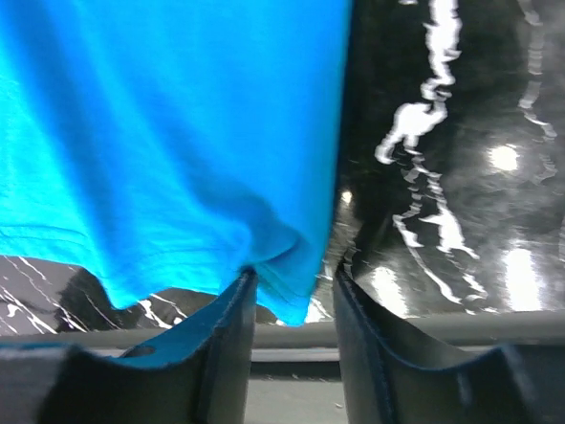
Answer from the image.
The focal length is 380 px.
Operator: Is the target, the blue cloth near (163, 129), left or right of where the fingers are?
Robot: left
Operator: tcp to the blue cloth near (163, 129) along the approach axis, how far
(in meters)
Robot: 0.027 m
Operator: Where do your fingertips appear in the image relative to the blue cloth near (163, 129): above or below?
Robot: below
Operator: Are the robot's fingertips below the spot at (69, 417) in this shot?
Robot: no
